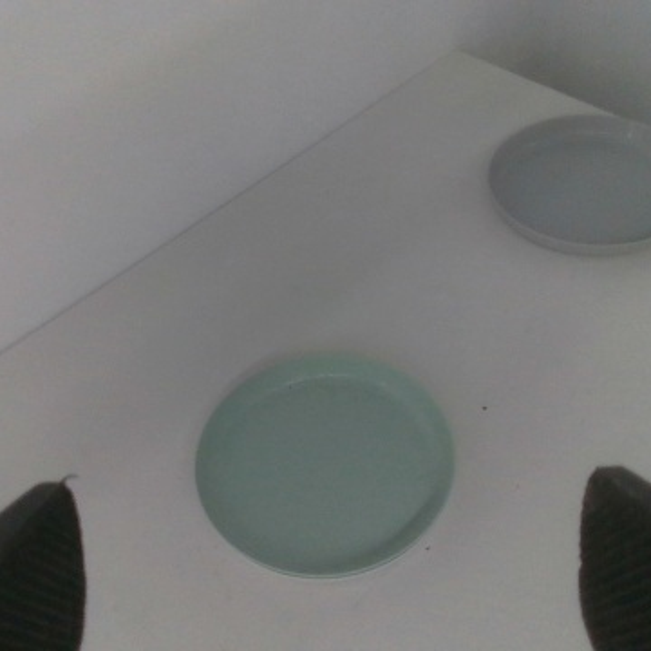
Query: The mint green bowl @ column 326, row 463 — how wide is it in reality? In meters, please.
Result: around 0.180 m
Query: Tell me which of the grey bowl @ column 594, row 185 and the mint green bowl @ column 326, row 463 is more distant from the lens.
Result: the grey bowl
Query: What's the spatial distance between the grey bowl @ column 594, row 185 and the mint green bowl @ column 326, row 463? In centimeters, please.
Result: around 36.4 cm
